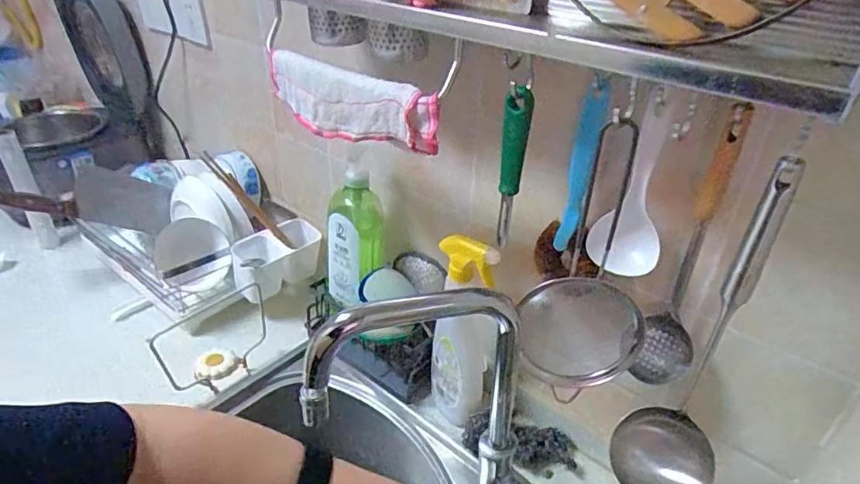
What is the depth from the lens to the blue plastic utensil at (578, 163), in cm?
53.9
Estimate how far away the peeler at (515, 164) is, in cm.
51.4
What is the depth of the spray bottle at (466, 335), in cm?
71.0
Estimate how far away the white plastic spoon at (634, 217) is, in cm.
50.7
